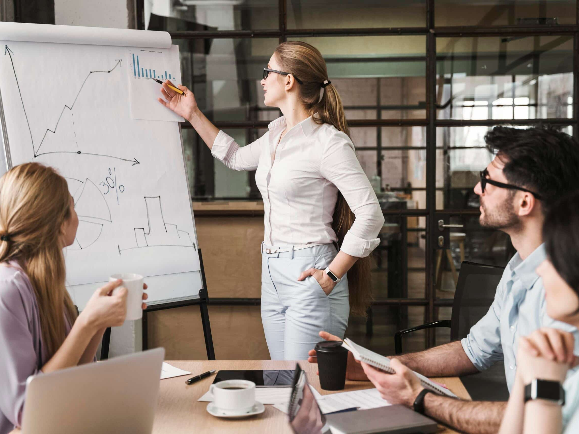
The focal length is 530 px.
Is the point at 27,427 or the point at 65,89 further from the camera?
the point at 65,89

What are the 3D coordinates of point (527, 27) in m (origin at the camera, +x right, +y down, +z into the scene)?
(1.28, -1.02, 2.86)

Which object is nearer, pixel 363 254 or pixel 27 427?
pixel 27 427

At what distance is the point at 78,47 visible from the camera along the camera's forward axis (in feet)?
7.08

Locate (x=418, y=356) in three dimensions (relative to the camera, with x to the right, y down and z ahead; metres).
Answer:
(0.38, 0.40, 1.55)

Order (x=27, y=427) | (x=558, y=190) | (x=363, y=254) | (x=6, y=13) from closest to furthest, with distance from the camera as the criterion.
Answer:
(x=27, y=427) → (x=558, y=190) → (x=363, y=254) → (x=6, y=13)

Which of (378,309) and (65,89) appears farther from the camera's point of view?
(378,309)

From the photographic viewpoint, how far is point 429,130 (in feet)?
9.60

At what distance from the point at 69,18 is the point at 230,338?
1926 mm

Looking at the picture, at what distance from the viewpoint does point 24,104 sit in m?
2.04

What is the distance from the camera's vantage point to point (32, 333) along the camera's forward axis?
1.22m

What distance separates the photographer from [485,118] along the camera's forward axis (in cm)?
292

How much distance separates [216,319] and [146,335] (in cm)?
40

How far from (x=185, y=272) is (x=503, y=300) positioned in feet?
4.36

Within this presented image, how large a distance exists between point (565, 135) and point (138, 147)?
1.60 meters

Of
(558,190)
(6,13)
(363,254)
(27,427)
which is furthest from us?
(6,13)

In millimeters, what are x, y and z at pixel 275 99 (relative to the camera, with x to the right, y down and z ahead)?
(-57, -474, 2159)

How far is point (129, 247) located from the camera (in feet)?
7.17

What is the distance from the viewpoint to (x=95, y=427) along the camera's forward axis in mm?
981

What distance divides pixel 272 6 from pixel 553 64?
5.12 feet

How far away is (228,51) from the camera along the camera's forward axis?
9.58ft

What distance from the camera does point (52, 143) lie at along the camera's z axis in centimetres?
208

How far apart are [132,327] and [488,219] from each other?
2.06m
